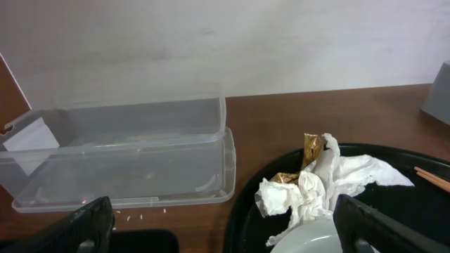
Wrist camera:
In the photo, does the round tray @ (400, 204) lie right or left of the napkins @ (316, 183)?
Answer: right
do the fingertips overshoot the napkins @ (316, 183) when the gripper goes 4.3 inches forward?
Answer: Nope.
